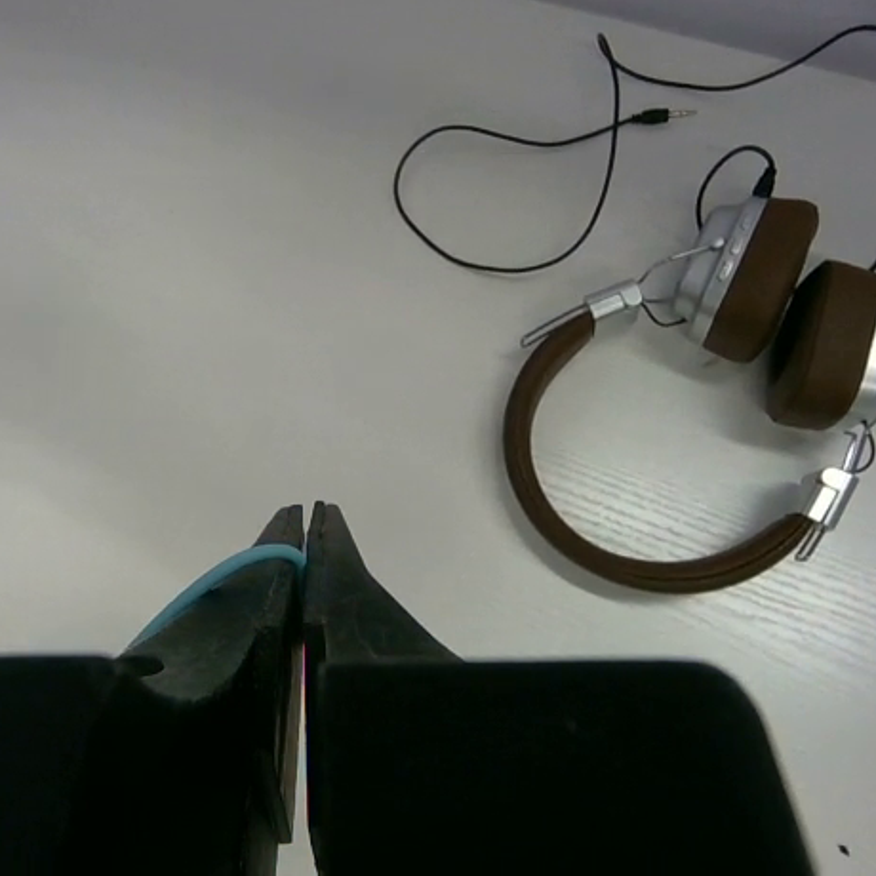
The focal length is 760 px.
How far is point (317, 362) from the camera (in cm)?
43.5
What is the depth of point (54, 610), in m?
0.426
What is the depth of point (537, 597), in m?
0.378
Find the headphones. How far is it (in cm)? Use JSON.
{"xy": [842, 334], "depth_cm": 31.6}
